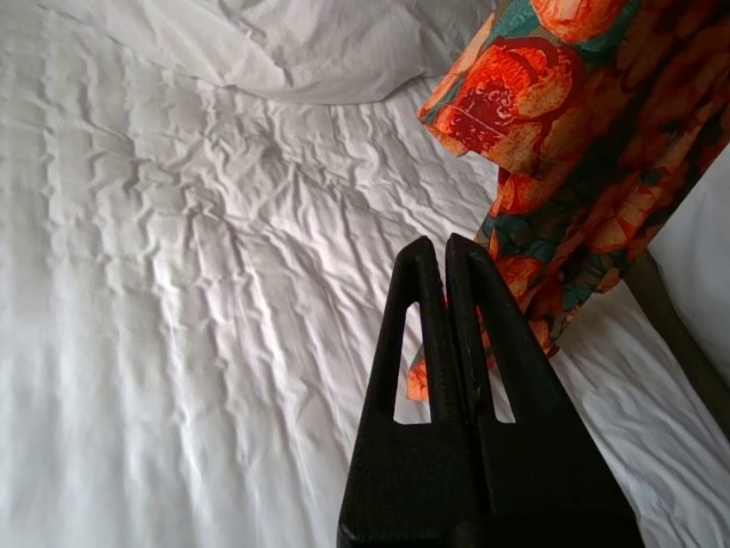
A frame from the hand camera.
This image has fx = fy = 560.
Depth of the spot at (88, 304) from the viewer? 741 millimeters
The spot @ (597, 92) is it farther from camera than the spot at (295, 213)? True or false? false
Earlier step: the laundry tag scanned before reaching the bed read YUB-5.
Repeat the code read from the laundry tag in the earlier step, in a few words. YUB-5
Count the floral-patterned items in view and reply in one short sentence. There is one floral-patterned item.
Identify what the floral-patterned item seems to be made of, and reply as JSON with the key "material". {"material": "fabric"}
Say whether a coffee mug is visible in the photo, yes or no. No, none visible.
